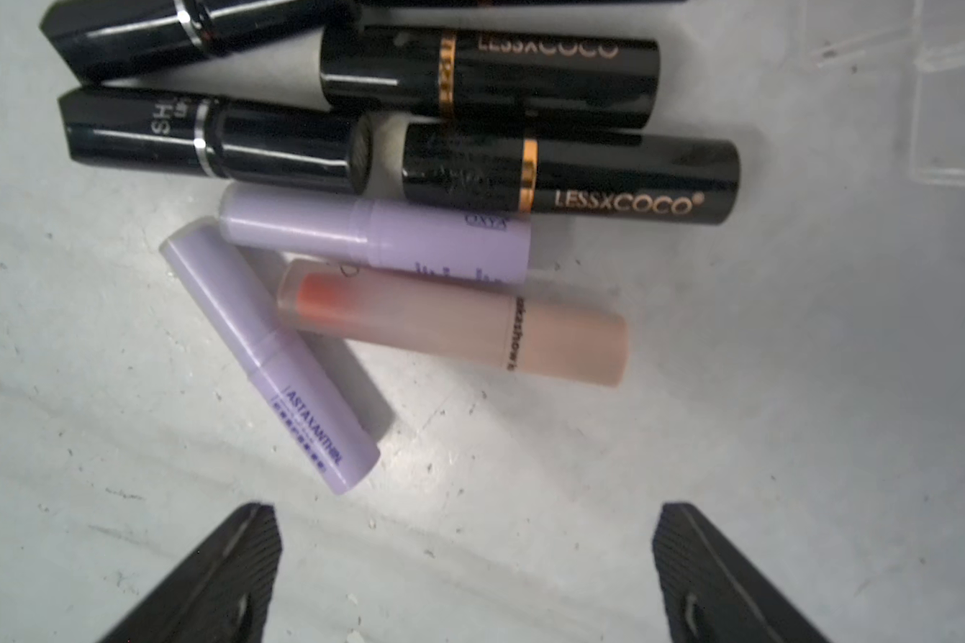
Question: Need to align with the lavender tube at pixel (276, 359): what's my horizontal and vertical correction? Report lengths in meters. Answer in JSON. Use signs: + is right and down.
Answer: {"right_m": -0.052, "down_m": -0.004}

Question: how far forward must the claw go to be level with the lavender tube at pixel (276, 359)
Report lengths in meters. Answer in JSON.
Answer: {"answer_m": 0.043}

